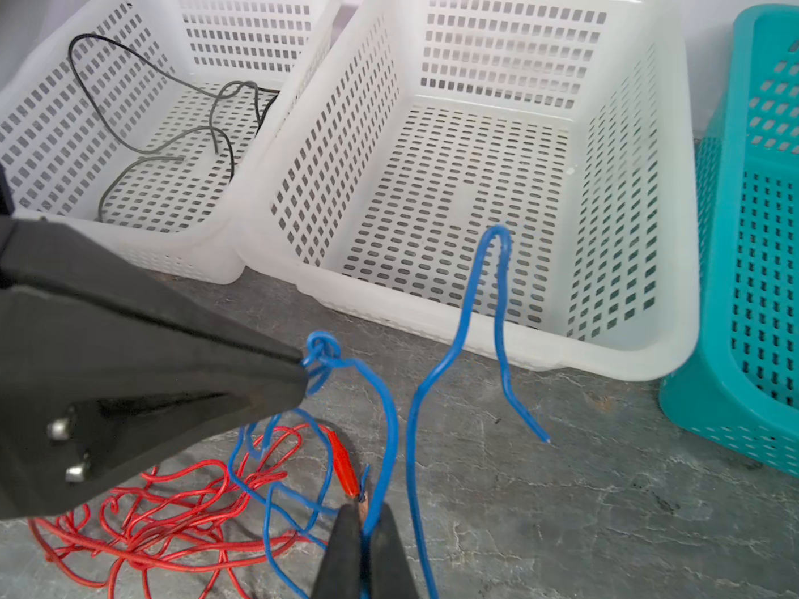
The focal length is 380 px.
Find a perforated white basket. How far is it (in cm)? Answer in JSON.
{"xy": [492, 103], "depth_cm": 41.6}
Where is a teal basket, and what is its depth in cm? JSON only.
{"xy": [783, 386], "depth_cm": 26.8}
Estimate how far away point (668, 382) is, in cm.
25.2
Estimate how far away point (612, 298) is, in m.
0.244
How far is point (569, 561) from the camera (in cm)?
23.3
